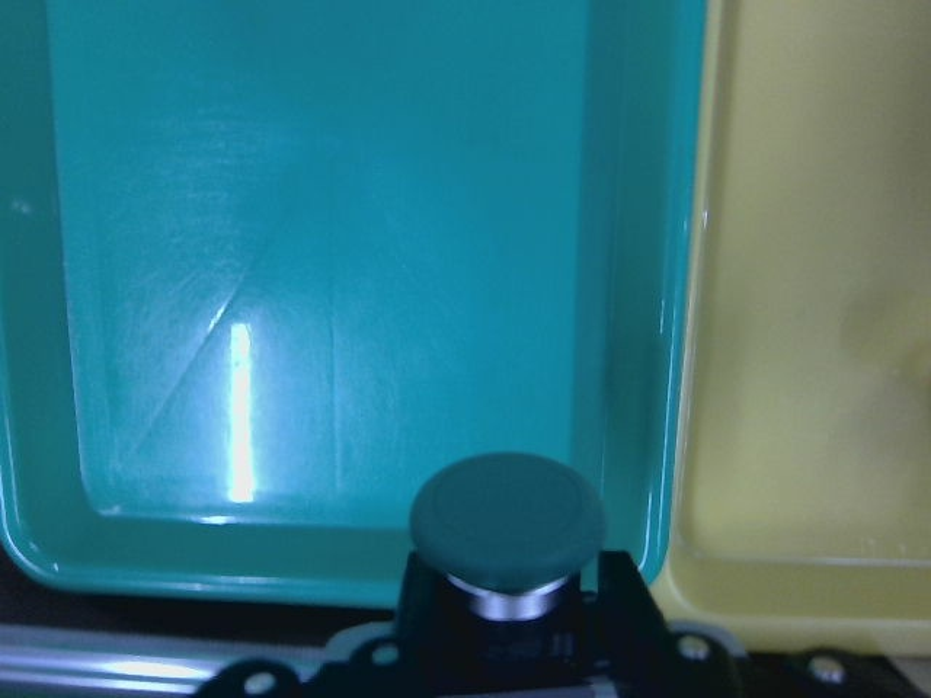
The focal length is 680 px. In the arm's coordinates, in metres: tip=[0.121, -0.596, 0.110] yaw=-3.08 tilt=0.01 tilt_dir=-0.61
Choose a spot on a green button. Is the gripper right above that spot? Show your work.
Green button: pixel (505, 522)
Going straight down, the gripper lands at: (518, 592)
Offset right in the picture ≈ -0.003 m
Offset up in the picture ≈ 0.027 m
Picture right, in the arm's axes = (cos(yaw), sin(yaw)) = (cos(-3.08), sin(-3.08)) = (-0.998, -0.062)
Picture up, in the arm's axes = (-sin(yaw), cos(yaw)) = (0.062, -0.998)
Move = offset right × picture right + offset up × picture up = -0.003 × (-0.998, -0.062) + 0.027 × (0.062, -0.998) = (0.005, -0.027) m
Goal = tip + move = (0.121, -0.596) + (0.005, -0.027) = (0.126, -0.623) m
Distance to move = √(0.005² + (-0.027)²) = 0.027 m
Lined up (within 0.02 m)? 0.027 ≥ 0.02, so no
